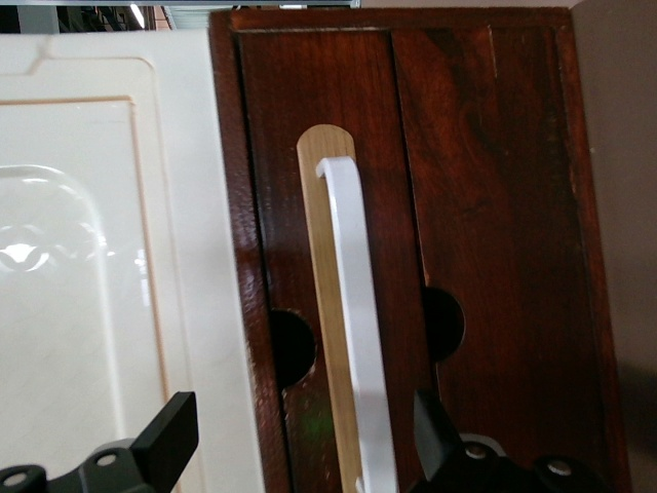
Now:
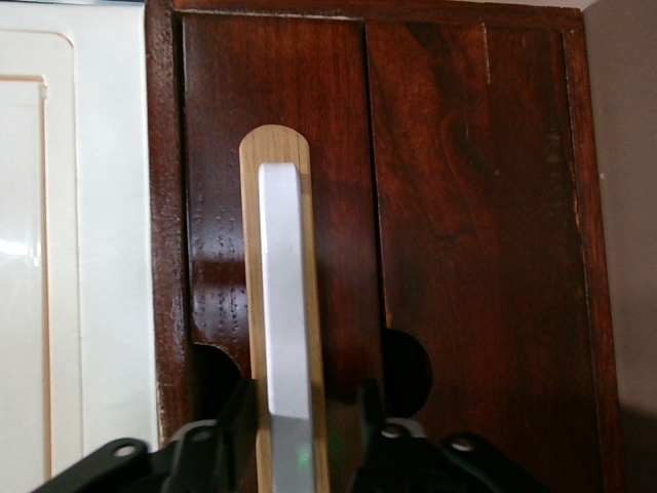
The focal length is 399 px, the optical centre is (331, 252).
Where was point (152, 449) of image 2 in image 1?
[246, 395]
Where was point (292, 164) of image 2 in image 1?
[349, 158]
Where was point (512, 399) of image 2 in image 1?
[528, 336]
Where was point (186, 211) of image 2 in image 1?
[257, 201]
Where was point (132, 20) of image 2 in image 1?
[199, 42]
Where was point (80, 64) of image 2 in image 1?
[160, 83]
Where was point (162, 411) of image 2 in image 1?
[253, 364]
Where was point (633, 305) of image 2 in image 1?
[621, 254]
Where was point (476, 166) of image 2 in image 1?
[490, 148]
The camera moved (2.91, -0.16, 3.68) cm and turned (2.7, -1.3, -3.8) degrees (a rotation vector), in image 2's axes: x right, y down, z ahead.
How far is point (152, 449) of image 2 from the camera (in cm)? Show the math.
Same point in image 1: (246, 395)
Lens distortion: small
Without the rotation = (246, 395) rotated by (-2.7, 1.3, 3.8) degrees = (244, 410)
Shift in x = 244 - 152 = 92 px
Pixels from centre = 244 - 331 = -87 px
Depth = (focal length * move right - pixels from centre * move ahead) / shift = (399 * 2.91 - (-87) * 3.68) / 92 = (1161.09 - (-320.16)) / 92 = 1481.25 / 92 = 16.1 cm
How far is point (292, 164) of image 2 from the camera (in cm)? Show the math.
Same point in image 1: (349, 158)
Lens distortion: small
Without the rotation = (349, 158) rotated by (-2.7, 1.3, 3.8) degrees = (363, 179)
Shift in x = 363 - 292 = 71 px
Pixels from centre = 363 - 331 = 32 px
Depth = (focal length * move right - pixels from centre * move ahead) / shift = (399 * 2.91 - 32 * 3.68) / 71 = (1161.09 - 117.76) / 71 = 1043.33 / 71 = 14.7 cm
